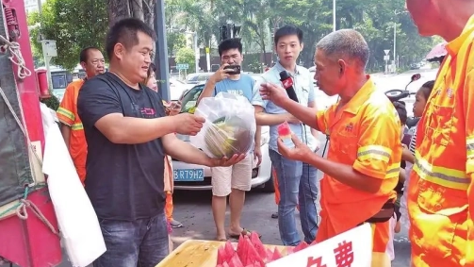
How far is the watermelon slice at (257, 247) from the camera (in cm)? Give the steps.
Edge pixels: (251, 231), (266, 262)
Physical size ≈ 17.3 cm
Size in pixels = √((266 - 251)² + (262 - 231)²) = 34 px
Focal length ≈ 450 px
Distance from the camera = focal length · physical size / size in pixels = 450 · 17.3 / 34 = 229.0 cm
